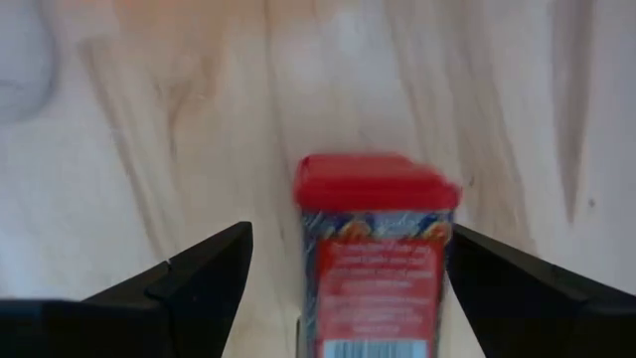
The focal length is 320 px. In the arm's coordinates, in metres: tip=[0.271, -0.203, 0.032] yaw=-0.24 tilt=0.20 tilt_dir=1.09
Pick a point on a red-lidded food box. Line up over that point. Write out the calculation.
Red-lidded food box: at (375, 254)
Where the gripper would land: (350, 235)
Offset right in the image ≈ 0.005 m
Offset up in the image ≈ 0.001 m
Image right, in the arm's axes = (cos(yaw), sin(yaw)) = (cos(-0.24), sin(-0.24)) = (0.971, -0.238)
Image up, in the arm's axes = (-sin(yaw), cos(yaw)) = (0.238, 0.971)
Move = offset right · image right + offset up · image up = 0.005 · (0.971, -0.238) + 0.001 · (0.238, 0.971) = (0.005, 0.000) m
Target = tip + move = (0.271, -0.203) + (0.005, 0.000) = (0.276, -0.203) m
Distance to move = √(0.005² + 0.000²) = 0.005 m
Lined up before the move (within 0.02 m)? 0.005 < 0.02, so yes
